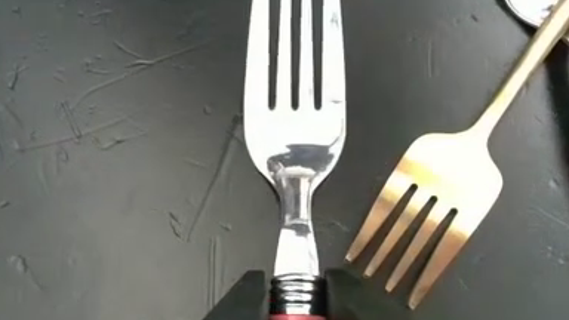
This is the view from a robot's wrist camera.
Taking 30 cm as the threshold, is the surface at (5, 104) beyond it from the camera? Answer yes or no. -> No.
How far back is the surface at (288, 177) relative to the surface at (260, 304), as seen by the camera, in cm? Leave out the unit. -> 3.2
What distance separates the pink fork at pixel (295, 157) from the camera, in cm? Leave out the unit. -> 11.7
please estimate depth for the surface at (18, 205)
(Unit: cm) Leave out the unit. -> 11.2
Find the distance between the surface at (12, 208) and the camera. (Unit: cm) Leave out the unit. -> 11.2
